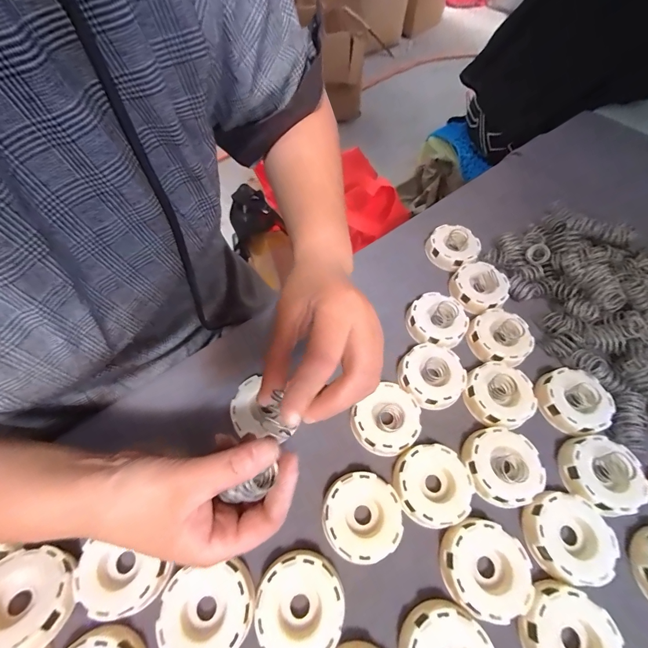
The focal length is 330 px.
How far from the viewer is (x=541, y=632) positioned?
241 mm

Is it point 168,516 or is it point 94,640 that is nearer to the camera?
point 168,516

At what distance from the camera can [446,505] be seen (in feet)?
0.929

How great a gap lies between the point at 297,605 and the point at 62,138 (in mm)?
337

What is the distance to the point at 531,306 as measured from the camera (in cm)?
41.1

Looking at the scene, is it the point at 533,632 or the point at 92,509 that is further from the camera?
the point at 533,632

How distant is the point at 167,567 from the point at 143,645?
48 mm

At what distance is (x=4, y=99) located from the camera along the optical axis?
14.3cm

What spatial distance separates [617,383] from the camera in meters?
0.344

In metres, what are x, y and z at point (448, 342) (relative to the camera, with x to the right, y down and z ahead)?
(0.137, 0.020, 0.364)

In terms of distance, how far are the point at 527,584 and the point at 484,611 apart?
0.136ft

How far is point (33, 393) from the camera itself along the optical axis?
208 millimetres

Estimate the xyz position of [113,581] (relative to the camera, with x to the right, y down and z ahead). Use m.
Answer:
(-0.159, 0.195, 0.251)

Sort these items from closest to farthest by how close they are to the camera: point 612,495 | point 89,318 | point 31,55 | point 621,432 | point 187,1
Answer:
point 31,55
point 187,1
point 89,318
point 612,495
point 621,432

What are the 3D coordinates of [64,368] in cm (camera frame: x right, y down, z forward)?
(-16.6, 2.9, 21.1)

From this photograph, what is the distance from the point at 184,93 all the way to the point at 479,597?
0.400m

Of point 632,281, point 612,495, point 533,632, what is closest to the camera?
point 533,632

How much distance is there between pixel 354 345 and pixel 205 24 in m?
0.194

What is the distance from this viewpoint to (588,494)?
289 millimetres

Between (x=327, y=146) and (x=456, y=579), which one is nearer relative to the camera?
(x=456, y=579)

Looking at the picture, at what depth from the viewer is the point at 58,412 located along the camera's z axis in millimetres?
328

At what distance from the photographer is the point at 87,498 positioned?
0.172 m

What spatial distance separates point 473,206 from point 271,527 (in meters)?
0.596
